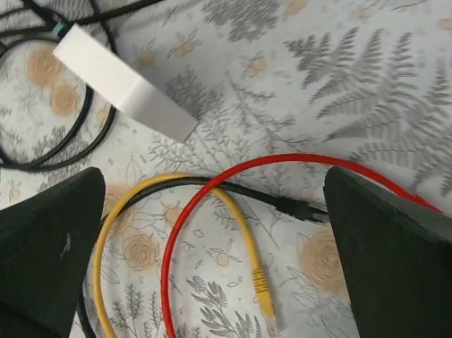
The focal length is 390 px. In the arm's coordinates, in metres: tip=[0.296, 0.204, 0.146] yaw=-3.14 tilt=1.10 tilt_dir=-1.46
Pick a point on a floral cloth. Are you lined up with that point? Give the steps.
Floral cloth: at (384, 47)
Going straight down, the gripper lands at: (257, 192)
Error right in the image: about 0.096 m
Error up in the image: about 0.105 m
Image right, in the arm's axes = (cos(yaw), sin(yaw)) = (cos(-3.14), sin(-3.14)) = (-1.000, -0.002)
Image up, in the arm's axes = (-sin(yaw), cos(yaw)) = (0.002, -1.000)
Move = error right * image right + error up * image up = 0.096 * (-1.000, -0.002) + 0.105 * (0.002, -1.000) = (-0.096, -0.105) m
New position = tip + move = (0.296, 0.204) + (-0.096, -0.105) = (0.200, 0.099) m
Distance to move = sqrt((-0.096)^2 + (-0.105)^2) = 0.142 m
Lined up (within 0.02 m)? 0.142 >= 0.02, so no
